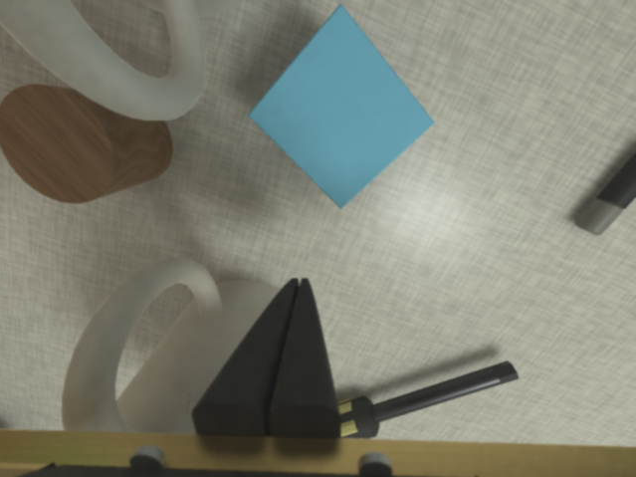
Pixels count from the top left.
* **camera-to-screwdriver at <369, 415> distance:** 6.6 inches
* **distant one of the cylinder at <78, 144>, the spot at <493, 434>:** the spot at <493, 434>
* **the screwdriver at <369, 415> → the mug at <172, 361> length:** 4.7 inches
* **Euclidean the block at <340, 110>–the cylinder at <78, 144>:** 3.3 inches
